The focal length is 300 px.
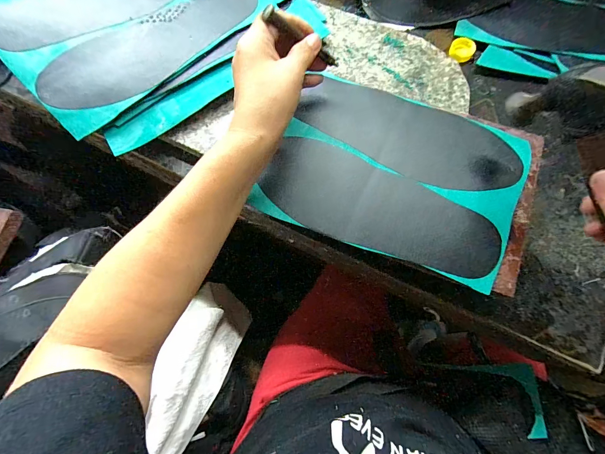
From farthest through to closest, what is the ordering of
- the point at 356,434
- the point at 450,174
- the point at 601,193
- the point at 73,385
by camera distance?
the point at 450,174, the point at 356,434, the point at 601,193, the point at 73,385

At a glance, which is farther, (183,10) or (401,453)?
(183,10)

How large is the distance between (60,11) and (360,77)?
0.370 meters

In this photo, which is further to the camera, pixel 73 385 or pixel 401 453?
pixel 401 453

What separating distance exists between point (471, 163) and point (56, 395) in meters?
0.380

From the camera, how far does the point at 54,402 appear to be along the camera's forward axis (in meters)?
0.172

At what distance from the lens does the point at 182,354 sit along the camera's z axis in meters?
0.408

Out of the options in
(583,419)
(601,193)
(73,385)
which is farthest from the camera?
(583,419)

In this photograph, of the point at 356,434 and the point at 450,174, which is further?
the point at 450,174

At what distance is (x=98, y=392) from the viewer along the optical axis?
18.8 cm

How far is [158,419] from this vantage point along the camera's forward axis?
364mm

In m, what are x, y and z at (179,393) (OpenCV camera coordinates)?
(-0.155, 0.210, 0.389)

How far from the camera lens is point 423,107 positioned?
336 millimetres

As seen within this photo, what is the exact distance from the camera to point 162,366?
38.8 cm

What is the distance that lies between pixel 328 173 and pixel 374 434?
249 mm

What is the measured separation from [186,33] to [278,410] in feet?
1.558

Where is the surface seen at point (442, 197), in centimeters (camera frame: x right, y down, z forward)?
(13.8, -3.0, 30.0)

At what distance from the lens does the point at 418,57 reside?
15.21 inches

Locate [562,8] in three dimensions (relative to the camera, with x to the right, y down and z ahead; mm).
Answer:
(355, -298, 409)

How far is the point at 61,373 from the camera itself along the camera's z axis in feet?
0.618

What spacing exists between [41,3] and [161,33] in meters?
0.142

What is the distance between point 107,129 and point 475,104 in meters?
0.449

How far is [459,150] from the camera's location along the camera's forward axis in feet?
1.045
